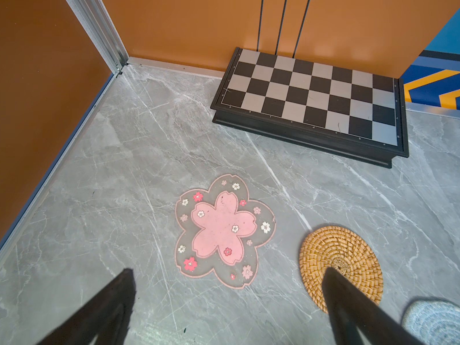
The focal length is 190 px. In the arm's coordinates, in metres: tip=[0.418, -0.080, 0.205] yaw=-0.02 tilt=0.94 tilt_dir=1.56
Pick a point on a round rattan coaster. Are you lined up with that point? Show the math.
Round rattan coaster: at (332, 247)
Going straight down, the gripper lands at: (228, 277)
Gap right in the picture ≈ 0.145 m
Gap up in the picture ≈ 0.035 m
Picture right, in the arm's axes = (cos(yaw), sin(yaw)) = (cos(-0.02), sin(-0.02)) = (1.000, -0.020)
Picture up, in the arm's axes = (-sin(yaw), cos(yaw)) = (0.020, 1.000)
Move = gap right * picture right + gap up * picture up = 0.145 * (1.000, -0.020) + 0.035 * (0.020, 1.000) = (0.146, 0.032) m
New position = tip + move = (0.418, -0.080) + (0.146, 0.032) = (0.564, -0.048) m
Distance to move = sqrt(0.146^2 + 0.032^2) = 0.149 m
Lined up (within 0.02 m)? 0.149 >= 0.02, so no
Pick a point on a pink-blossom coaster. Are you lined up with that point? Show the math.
Pink-blossom coaster: at (227, 223)
Going straight down, the gripper lands at: (228, 277)
Gap right in the picture ≈ -0.002 m
Gap up in the picture ≈ 0.068 m
Picture right, in the arm's axes = (cos(yaw), sin(yaw)) = (cos(-0.02), sin(-0.02)) = (1.000, -0.020)
Picture up, in the arm's axes = (-sin(yaw), cos(yaw)) = (0.020, 1.000)
Move = gap right * picture right + gap up * picture up = -0.002 * (1.000, -0.020) + 0.068 * (0.020, 1.000) = (-0.001, 0.068) m
New position = tip + move = (0.418, -0.080) + (-0.001, 0.068) = (0.417, -0.012) m
Distance to move = sqrt((-0.001)^2 + 0.068^2) = 0.068 m
Lined up (within 0.02 m)? 0.068 >= 0.02, so no
